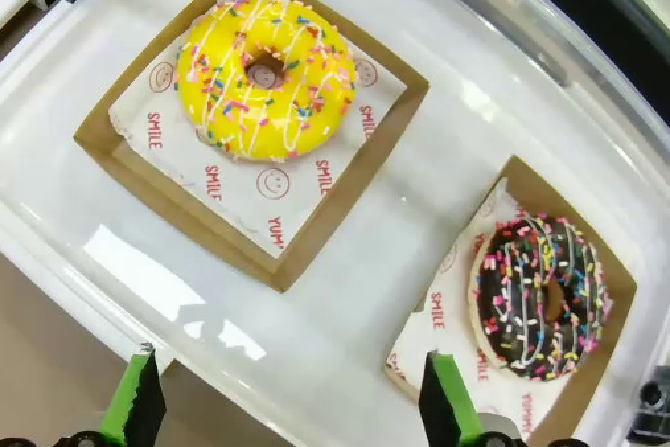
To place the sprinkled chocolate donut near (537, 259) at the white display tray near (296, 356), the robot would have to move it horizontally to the left in the image.
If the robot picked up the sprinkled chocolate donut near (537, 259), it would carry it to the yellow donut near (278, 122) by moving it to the left in the frame.
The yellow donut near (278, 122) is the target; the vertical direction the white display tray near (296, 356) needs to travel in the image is up.
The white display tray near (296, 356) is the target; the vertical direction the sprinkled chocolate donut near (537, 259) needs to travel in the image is down.
